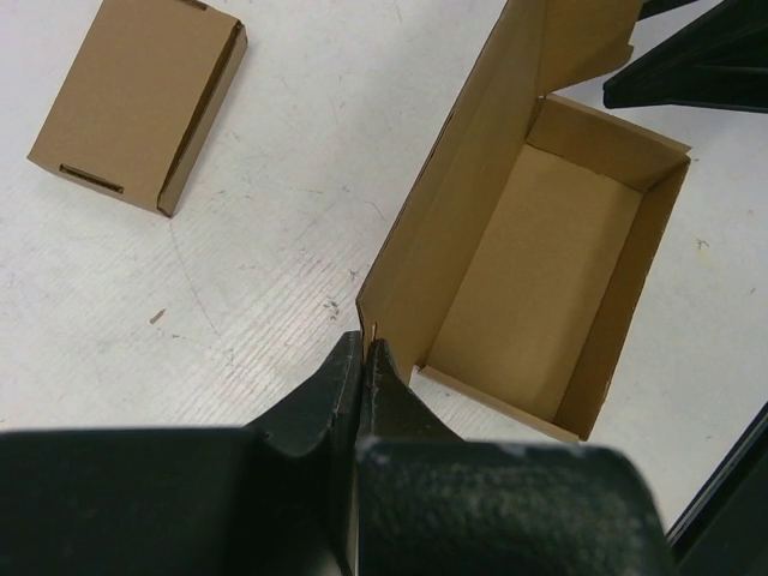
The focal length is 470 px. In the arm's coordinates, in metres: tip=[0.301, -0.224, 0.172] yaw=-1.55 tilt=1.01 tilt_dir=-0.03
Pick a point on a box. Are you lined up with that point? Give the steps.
Box: at (124, 132)
Where the gripper would land, going straight down: (356, 350)
Offset right in the picture: about -0.141 m
Offset up in the picture: about 0.126 m
Picture right, in the arm's axes = (cos(yaw), sin(yaw)) = (cos(-1.55), sin(-1.55)) = (0.021, -1.000)
Picture up, in the arm's axes = (-sin(yaw), cos(yaw)) = (1.000, 0.021)
Move = offset right * picture right + offset up * picture up = -0.141 * (0.021, -1.000) + 0.126 * (1.000, 0.021) = (0.123, 0.144) m
Goal = tip + move = (0.301, -0.224) + (0.123, 0.144) = (0.424, -0.080) m
Distance to move = sqrt(0.123^2 + 0.144^2) = 0.189 m
Lined up (within 0.02 m)? 0.189 >= 0.02, so no
